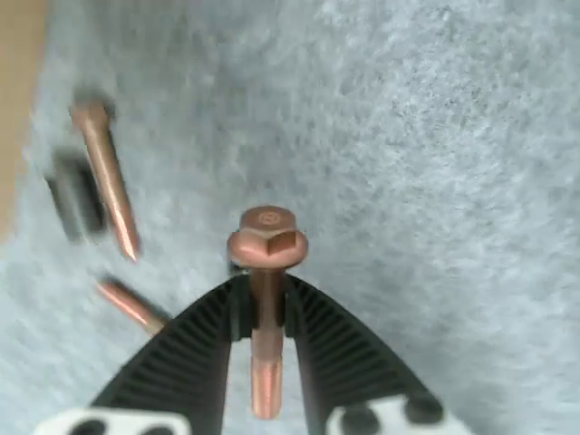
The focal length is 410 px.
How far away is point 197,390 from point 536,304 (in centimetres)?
18.3

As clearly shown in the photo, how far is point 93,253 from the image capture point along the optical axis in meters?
0.21

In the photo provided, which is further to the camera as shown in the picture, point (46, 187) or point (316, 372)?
point (46, 187)

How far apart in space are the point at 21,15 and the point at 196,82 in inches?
2.71

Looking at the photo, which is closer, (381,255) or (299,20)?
(299,20)

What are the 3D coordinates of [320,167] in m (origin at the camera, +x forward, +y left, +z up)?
(0.186, -0.015, 0.023)

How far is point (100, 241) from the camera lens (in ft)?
0.67

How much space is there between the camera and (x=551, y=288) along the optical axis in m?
0.20

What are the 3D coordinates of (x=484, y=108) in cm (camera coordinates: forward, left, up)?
(17.4, -8.3, 4.6)

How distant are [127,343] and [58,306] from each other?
0.134ft

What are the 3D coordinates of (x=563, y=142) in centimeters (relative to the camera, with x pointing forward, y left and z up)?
(17.7, -11.9, 3.2)

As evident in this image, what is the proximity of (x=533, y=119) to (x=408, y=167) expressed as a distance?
55 millimetres

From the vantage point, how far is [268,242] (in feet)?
0.35

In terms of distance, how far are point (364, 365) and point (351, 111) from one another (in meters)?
0.12

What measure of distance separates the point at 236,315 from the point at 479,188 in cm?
13.0

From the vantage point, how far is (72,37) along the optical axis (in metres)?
0.18

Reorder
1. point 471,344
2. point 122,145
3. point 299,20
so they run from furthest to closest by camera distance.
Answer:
point 471,344 → point 122,145 → point 299,20

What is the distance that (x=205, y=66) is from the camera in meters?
0.18

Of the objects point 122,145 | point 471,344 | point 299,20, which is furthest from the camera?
point 471,344

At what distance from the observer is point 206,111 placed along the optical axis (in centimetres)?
18.1

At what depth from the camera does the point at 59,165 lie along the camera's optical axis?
0.19 metres

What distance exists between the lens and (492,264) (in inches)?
7.71

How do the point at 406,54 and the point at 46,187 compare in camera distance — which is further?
the point at 46,187
